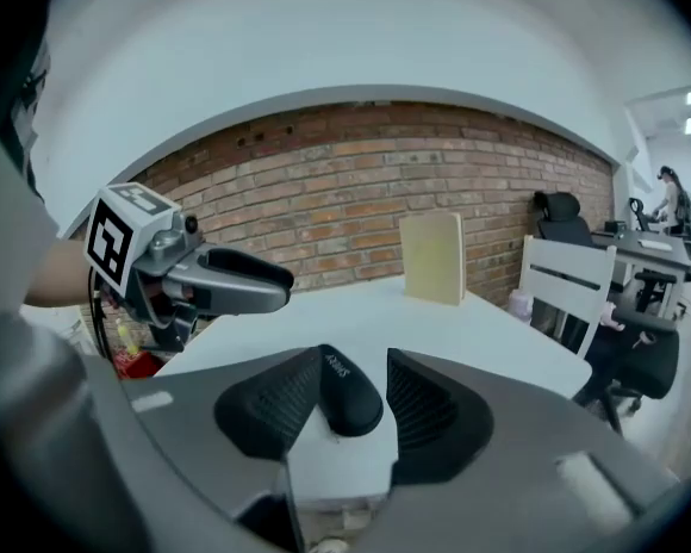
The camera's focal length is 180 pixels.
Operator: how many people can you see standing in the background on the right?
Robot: there's one person back there.
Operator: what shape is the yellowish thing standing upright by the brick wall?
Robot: it's rectangular, like a standing book.
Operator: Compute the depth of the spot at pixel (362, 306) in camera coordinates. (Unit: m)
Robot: 0.502 m
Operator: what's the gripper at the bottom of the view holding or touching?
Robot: looks like a black computer mouse
